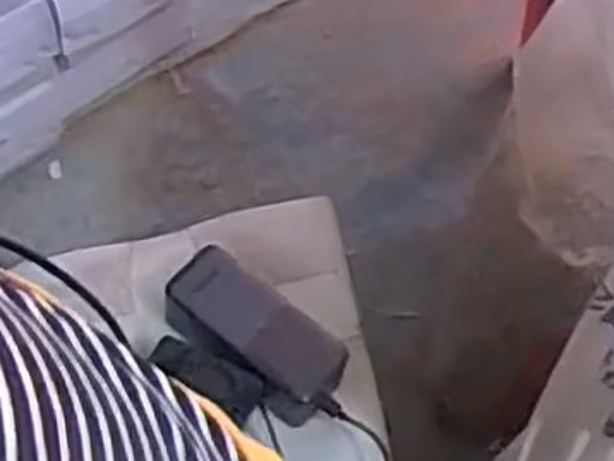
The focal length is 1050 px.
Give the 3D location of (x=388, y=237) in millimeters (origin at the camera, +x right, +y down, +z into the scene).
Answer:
(79, 6, 1017)

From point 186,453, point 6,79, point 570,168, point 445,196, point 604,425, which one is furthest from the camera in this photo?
point 445,196

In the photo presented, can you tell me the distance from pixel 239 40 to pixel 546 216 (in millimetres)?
462

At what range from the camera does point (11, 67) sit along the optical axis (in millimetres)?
899

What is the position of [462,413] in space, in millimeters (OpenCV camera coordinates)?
(130, 153, 893)

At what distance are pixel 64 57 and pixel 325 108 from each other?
274 mm

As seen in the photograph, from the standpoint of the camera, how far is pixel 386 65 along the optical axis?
1.104 meters

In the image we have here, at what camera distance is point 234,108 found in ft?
3.520

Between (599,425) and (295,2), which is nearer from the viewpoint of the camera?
(599,425)

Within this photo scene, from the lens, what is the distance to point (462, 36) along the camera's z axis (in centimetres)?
111.0

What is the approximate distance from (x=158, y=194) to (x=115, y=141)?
7.7 cm

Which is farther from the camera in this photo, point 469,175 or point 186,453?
point 469,175

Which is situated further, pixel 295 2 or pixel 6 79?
pixel 295 2

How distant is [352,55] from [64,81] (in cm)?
30.6

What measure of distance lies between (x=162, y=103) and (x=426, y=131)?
0.273 metres

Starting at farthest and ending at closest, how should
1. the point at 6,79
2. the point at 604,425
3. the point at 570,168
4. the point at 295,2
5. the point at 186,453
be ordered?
the point at 295,2 > the point at 6,79 > the point at 570,168 > the point at 604,425 > the point at 186,453

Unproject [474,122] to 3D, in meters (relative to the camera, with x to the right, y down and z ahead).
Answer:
(0.169, -0.109, 1.057)

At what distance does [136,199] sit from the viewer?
1037 millimetres

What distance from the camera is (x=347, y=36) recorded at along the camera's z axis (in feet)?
3.675

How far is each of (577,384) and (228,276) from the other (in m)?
0.285

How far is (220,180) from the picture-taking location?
3.400 ft

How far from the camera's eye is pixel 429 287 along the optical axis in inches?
39.15

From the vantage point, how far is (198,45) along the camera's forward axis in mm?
1103
